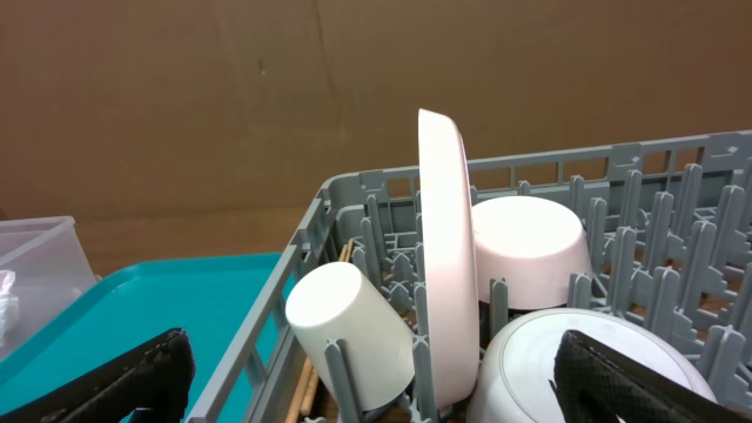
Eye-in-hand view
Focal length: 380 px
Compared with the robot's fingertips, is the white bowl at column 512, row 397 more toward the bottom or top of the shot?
bottom
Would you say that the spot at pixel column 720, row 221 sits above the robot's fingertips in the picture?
yes
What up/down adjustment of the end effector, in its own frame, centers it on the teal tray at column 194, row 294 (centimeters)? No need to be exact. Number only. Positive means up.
-21
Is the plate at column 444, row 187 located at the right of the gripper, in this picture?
yes
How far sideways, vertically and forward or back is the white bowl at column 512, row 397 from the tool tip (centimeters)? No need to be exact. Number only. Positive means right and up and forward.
(6, -8, 5)
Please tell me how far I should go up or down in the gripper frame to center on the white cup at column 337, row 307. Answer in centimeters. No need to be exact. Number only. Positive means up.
-8
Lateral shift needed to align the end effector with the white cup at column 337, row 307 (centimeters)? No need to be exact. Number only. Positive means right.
-2
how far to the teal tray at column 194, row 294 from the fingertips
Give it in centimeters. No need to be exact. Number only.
43
